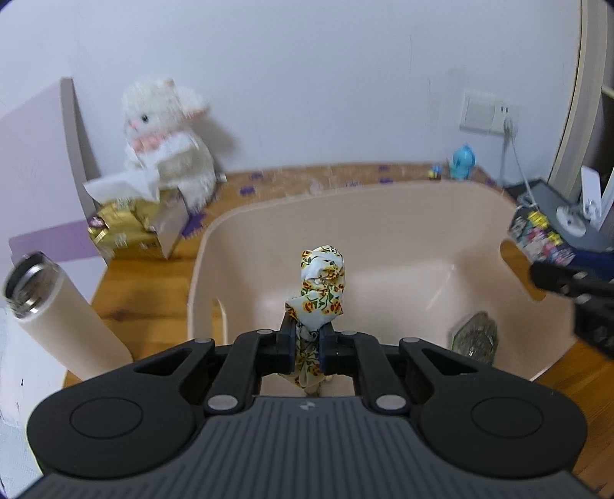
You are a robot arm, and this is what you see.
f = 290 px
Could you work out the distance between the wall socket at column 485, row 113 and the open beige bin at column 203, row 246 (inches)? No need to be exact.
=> It comes to 24 in.
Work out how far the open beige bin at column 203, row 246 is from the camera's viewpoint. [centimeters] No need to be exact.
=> About 20 cm from the camera.
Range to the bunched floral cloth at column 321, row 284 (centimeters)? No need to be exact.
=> I'd say 14 cm.
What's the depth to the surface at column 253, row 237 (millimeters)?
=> 253 mm or so.
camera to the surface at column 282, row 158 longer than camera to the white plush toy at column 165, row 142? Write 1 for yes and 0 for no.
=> 1
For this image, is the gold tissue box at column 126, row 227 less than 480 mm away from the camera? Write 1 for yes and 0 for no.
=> 1
